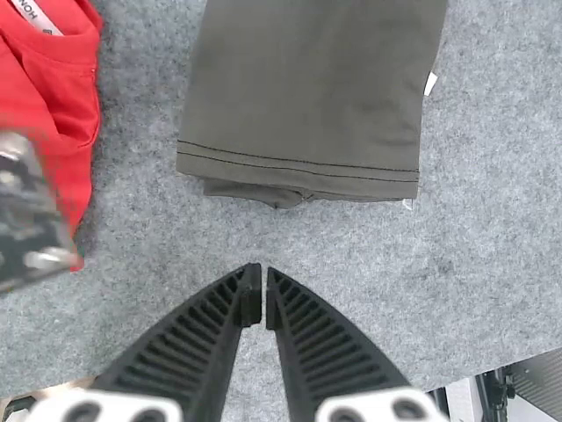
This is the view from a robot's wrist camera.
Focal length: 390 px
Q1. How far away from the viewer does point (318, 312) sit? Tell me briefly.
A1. It's 11.1 cm away.

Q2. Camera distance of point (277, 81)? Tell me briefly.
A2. That's 25.0 cm.

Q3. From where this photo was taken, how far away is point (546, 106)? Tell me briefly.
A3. 31.6 cm from the camera.

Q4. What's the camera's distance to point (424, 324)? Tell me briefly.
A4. It's roughly 32.0 cm from the lens.

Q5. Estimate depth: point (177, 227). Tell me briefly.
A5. Around 26.8 cm.

